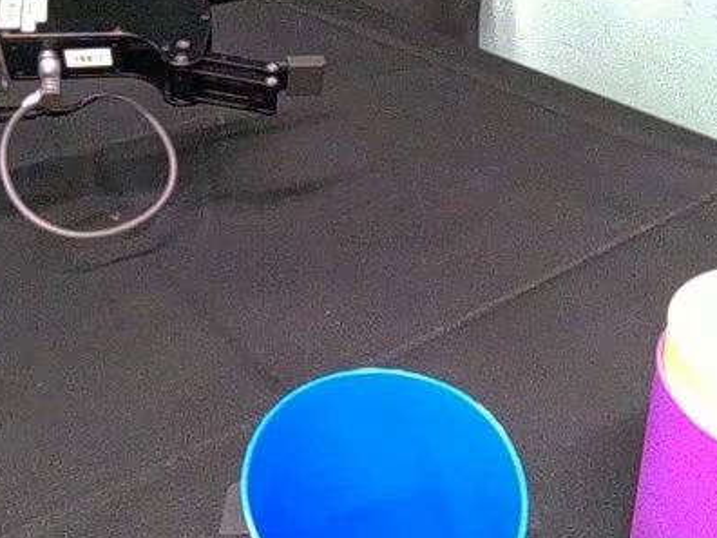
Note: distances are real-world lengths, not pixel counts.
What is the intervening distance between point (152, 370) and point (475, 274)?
160mm

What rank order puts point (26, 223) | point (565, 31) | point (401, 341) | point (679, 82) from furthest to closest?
1. point (565, 31)
2. point (679, 82)
3. point (26, 223)
4. point (401, 341)

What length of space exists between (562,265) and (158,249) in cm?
20.8

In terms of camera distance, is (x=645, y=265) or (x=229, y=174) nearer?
(x=645, y=265)

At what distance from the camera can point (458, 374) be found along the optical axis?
29.7 cm

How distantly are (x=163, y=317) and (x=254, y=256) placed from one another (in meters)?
0.062

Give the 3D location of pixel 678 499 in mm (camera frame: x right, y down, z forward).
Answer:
(81, 59, 182)

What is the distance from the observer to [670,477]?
0.182 meters

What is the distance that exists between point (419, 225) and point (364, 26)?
36.3 cm

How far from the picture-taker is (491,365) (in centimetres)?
30.1

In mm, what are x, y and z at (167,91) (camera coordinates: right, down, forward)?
(-92, -85, 341)

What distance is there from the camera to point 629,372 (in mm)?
298

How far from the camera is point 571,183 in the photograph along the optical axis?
0.429m

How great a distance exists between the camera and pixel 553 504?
9.62 inches

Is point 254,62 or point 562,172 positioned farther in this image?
point 562,172

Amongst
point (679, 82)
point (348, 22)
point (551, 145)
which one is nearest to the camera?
point (551, 145)

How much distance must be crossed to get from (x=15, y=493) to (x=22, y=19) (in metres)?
0.212

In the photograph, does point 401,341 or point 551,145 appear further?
point 551,145

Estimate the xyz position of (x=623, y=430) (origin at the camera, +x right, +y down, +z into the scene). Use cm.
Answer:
(10.1, 6.1, 27.2)

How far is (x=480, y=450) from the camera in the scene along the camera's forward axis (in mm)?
169

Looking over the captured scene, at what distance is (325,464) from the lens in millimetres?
181

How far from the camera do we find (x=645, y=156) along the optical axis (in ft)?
1.493

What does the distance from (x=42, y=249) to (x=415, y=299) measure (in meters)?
0.202
